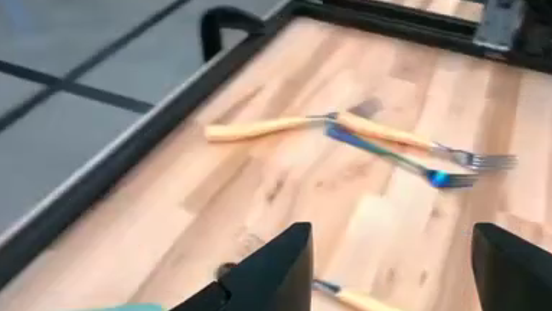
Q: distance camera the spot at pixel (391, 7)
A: 28.6 inches
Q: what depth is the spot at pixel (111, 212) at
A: 18.0 inches
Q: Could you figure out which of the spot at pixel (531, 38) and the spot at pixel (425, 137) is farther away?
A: the spot at pixel (531, 38)
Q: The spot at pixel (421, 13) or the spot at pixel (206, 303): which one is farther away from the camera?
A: the spot at pixel (421, 13)
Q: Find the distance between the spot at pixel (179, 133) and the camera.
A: 21.3 inches
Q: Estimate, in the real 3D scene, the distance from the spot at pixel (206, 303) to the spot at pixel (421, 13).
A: 28.5 inches
